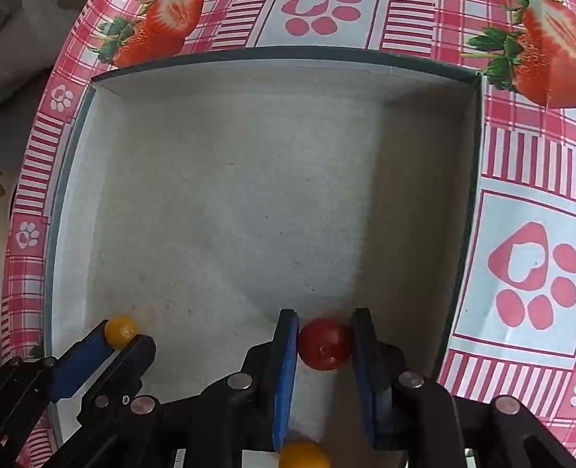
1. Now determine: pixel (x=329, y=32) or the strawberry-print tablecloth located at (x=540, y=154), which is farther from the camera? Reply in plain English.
Seen from the camera, of pixel (x=329, y=32) and the strawberry-print tablecloth located at (x=540, y=154) the further one is pixel (x=329, y=32).
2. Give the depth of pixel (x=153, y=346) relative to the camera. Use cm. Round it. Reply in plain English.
From the lens, pixel (x=153, y=346) is about 16 centimetres away.
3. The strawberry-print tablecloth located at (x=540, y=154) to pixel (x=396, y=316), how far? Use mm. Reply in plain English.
Going straight from the strawberry-print tablecloth located at (x=540, y=154) to pixel (x=396, y=316) covers 97 millimetres.
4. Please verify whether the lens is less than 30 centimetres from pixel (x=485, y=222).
yep
